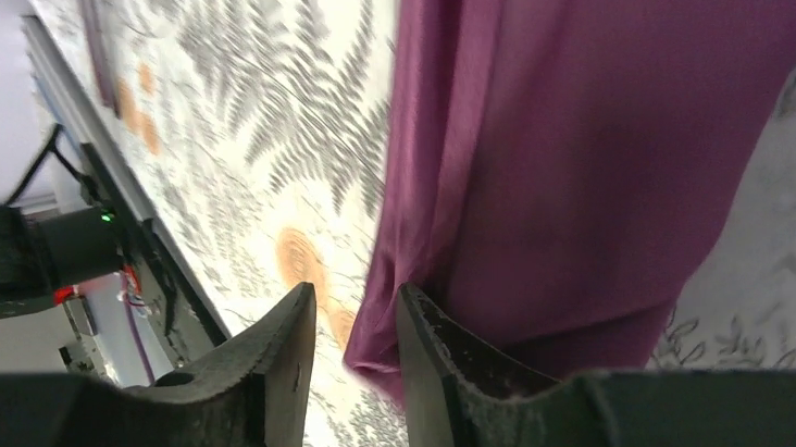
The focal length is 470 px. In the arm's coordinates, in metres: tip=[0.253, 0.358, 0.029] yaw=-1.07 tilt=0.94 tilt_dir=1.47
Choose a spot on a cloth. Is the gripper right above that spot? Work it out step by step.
Cloth: at (592, 76)
Spot straight below the gripper: (387, 277)
Offset right in the picture: about 0.054 m
Offset up in the picture: about 0.067 m
Picture right, in the arm's axes = (cos(yaw), sin(yaw)) = (cos(-1.07), sin(-1.07)) = (0.480, -0.877)
Picture up, in the arm's axes = (-sin(yaw), cos(yaw)) = (0.877, 0.480)
Move = offset right * picture right + offset up * picture up = 0.054 * (0.480, -0.877) + 0.067 * (0.877, 0.480) = (0.085, -0.015) m
Goal = tip + move = (0.253, 0.358) + (0.085, -0.015) = (0.338, 0.343) m
Distance to move = sqrt(0.085^2 + (-0.015)^2) = 0.086 m
Lined up (within 0.02 m)? 0.086 >= 0.02, so no
